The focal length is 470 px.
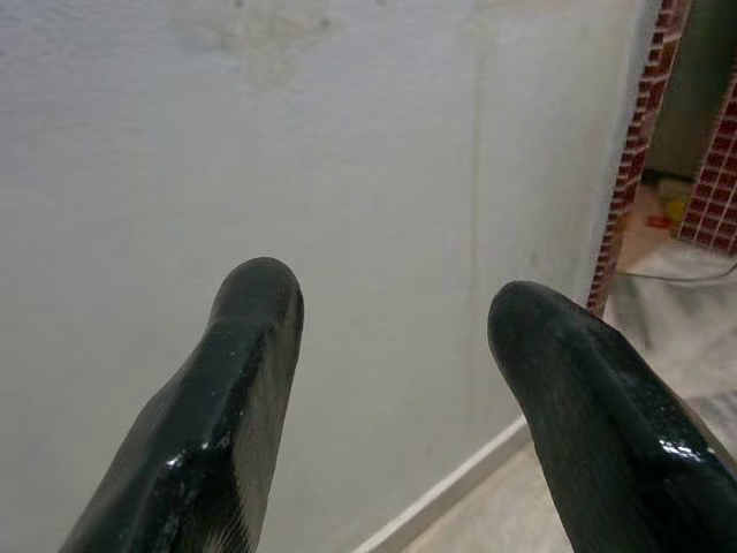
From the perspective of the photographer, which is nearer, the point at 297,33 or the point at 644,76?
the point at 297,33

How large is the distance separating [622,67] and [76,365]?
83.3cm

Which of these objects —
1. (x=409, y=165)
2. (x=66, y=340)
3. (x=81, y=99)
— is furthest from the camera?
(x=409, y=165)

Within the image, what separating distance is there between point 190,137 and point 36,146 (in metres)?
0.104

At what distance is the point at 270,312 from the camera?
0.259 feet

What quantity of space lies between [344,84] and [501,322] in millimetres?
396

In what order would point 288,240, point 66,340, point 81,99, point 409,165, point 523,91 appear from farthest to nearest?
point 523,91
point 409,165
point 288,240
point 66,340
point 81,99

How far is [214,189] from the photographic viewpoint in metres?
0.403

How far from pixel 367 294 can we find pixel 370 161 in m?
0.162

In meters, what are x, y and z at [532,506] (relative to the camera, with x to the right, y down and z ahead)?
(0.309, 0.451, 0.900)

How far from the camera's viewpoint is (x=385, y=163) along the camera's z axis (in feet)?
1.684

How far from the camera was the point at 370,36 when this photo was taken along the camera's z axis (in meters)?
0.444

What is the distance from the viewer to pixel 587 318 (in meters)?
0.082

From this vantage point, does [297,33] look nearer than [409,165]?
Yes

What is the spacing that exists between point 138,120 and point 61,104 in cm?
4.9

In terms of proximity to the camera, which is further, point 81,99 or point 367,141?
point 367,141

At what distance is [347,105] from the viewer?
1.494 ft

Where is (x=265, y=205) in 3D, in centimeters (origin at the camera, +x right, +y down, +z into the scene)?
(-10.2, -6.5, 44.0)

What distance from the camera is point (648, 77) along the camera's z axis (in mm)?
674

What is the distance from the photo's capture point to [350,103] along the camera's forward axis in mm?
457

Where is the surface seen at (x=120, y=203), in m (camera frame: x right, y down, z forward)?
(-0.198, -0.055, 0.361)

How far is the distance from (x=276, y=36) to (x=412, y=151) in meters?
0.201

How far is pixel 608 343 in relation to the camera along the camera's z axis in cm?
7.3
